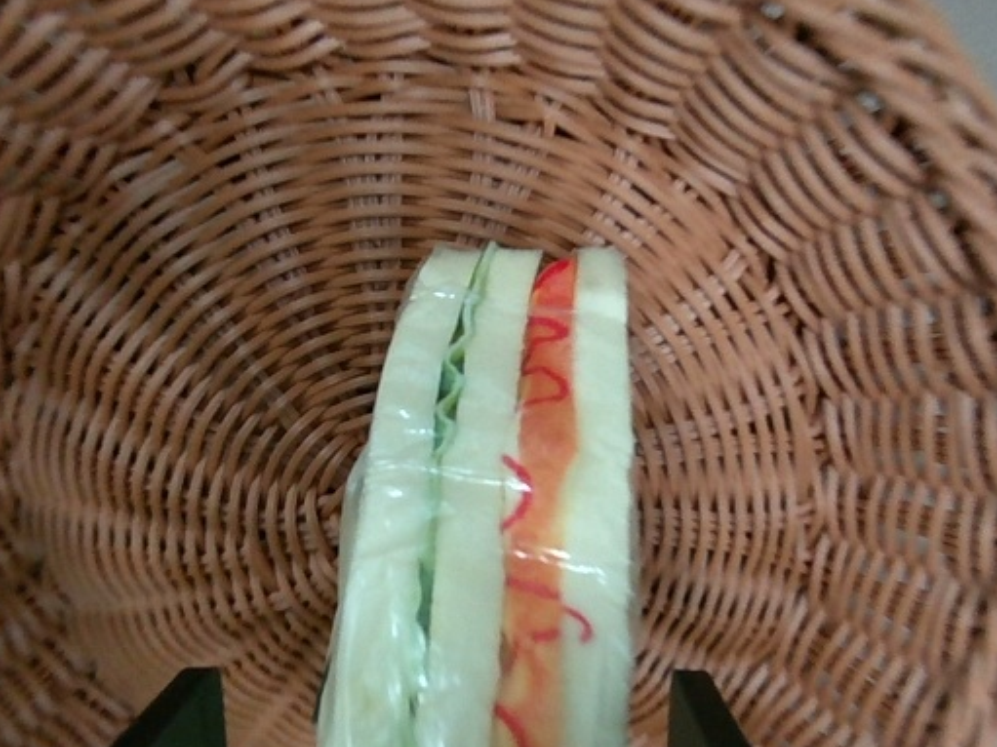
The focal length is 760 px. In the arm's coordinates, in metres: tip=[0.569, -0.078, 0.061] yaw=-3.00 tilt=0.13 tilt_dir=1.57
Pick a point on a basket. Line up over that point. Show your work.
Basket: pixel (172, 184)
Going straight down, the gripper lands at: (452, 681)
Error right in the picture ≈ -0.068 m
Error up in the picture ≈ 0.105 m
Picture right, in the arm's axes = (cos(yaw), sin(yaw)) = (cos(-3.00), sin(-3.00)) = (-0.990, -0.141)
Picture up, in the arm's axes = (-sin(yaw), cos(yaw)) = (0.141, -0.990)
Move = error right · picture right + error up · picture up = -0.068 · (-0.990, -0.141) + 0.105 · (0.141, -0.990) = (0.082, -0.094) m
New position = tip + move = (0.569, -0.078) + (0.082, -0.094) = (0.651, -0.172) m
Distance to move = √(0.082² + (-0.094)²) = 0.125 m
Lined up before moving (within 0.02 m)? 0.125 ≥ 0.02, so no
